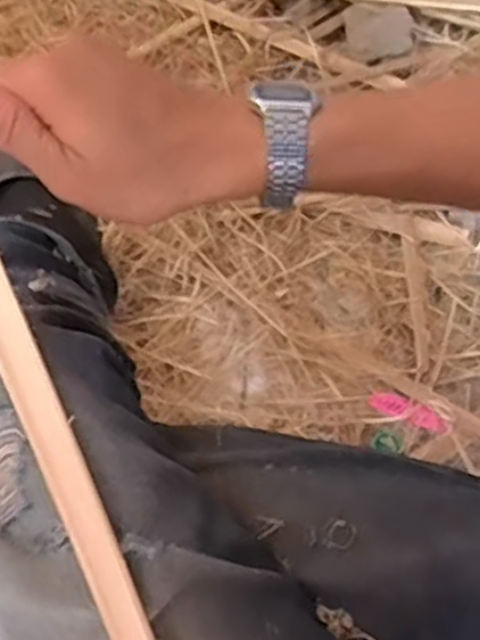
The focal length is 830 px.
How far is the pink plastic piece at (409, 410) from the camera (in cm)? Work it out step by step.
Edges: (369, 397), (449, 427)
Real span: about 9.4 cm
Span in pixels = sqrt((449 - 369)^2 + (427 - 397)^2) = 85 px
Depth = focal length * real span / span in pixels = 830 * 9.4 / 85 = 91.8 cm
